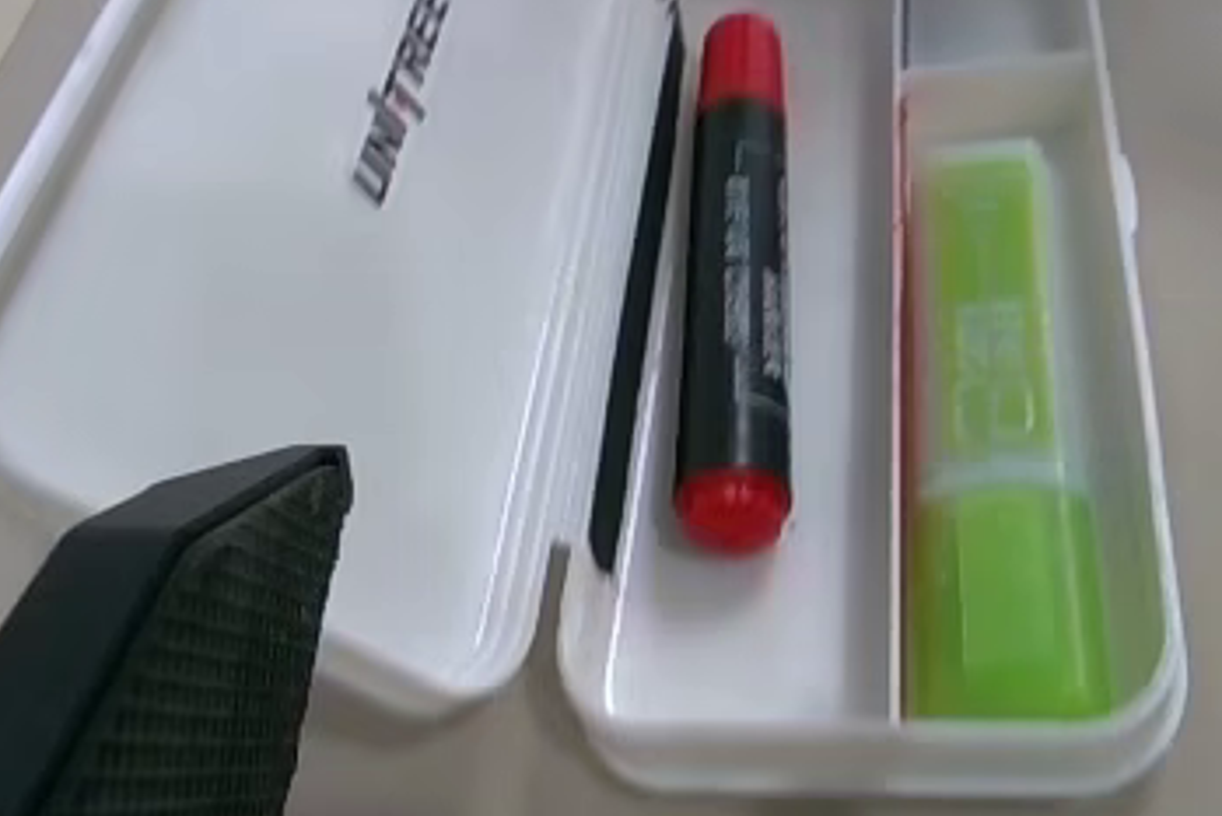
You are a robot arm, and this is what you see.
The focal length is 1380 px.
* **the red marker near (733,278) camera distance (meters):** 0.25
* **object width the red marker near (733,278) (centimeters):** 2
